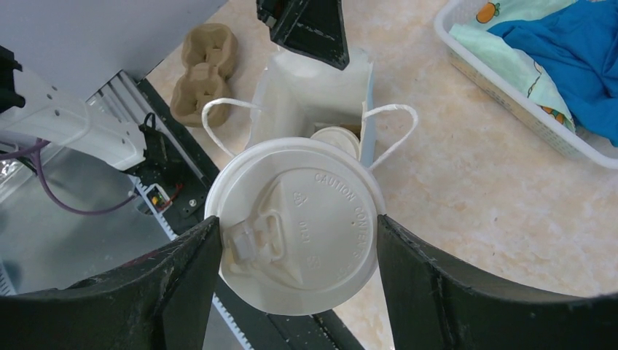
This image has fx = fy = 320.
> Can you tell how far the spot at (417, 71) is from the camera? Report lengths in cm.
60.1 centimetres
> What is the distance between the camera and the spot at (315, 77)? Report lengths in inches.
15.9 inches
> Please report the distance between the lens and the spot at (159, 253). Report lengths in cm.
9.5 centimetres
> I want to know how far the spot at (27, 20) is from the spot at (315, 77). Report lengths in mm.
561 millimetres
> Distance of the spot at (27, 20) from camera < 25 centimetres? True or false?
False
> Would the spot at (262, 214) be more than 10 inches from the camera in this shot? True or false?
False
